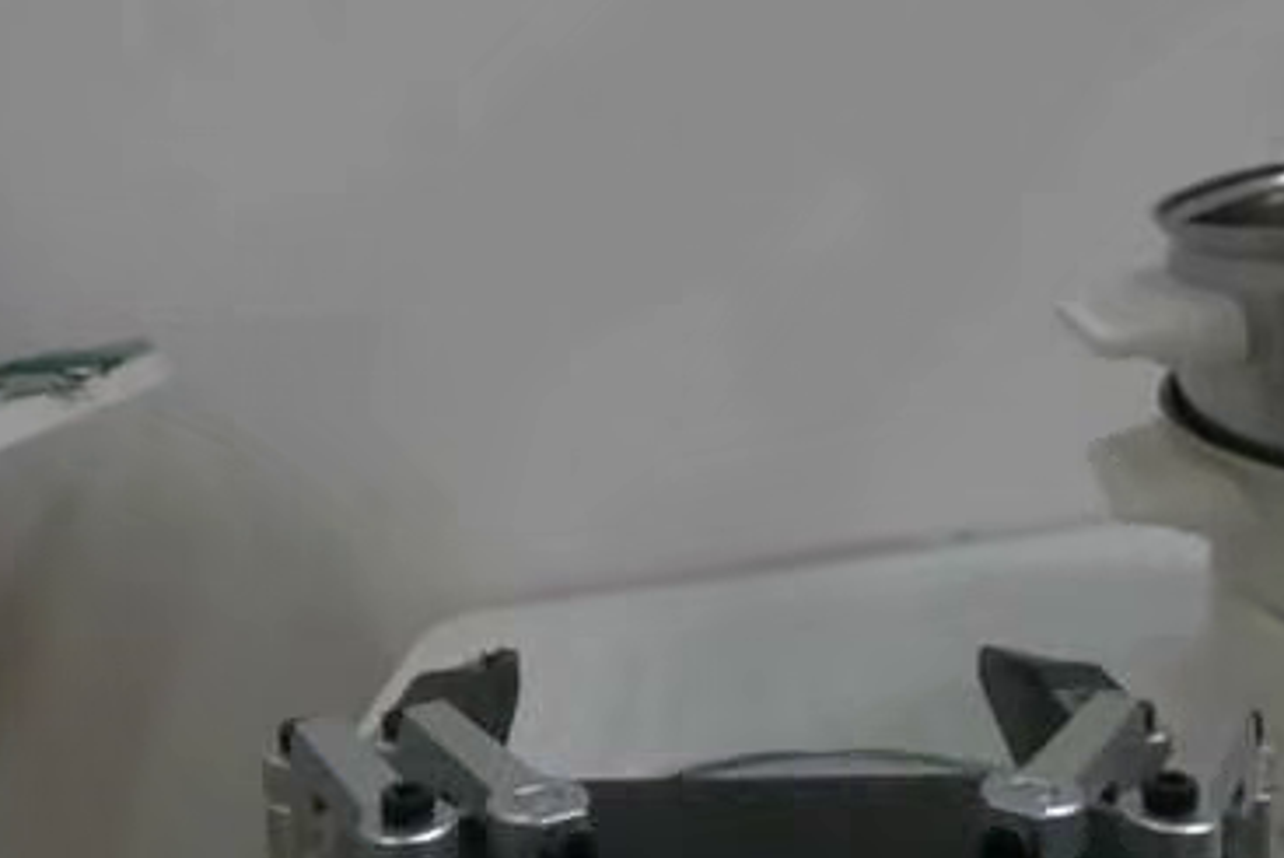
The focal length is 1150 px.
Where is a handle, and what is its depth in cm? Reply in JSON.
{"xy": [1152, 320], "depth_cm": 37.1}
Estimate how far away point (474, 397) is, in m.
0.732
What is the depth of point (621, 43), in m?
0.677
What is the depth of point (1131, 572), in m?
0.639
